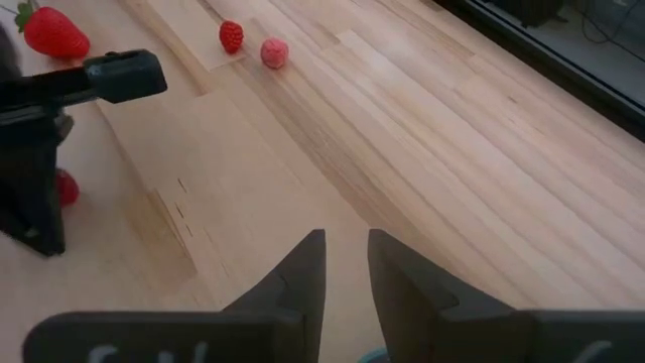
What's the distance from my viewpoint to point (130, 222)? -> That's 0.215 metres.
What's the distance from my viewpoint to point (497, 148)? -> That's 0.282 metres.
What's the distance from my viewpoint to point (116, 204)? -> That's 0.220 metres.
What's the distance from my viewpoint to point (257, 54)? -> That's 0.316 metres.
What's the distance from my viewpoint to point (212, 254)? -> That's 0.209 metres.
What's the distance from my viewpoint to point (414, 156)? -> That's 0.268 metres.
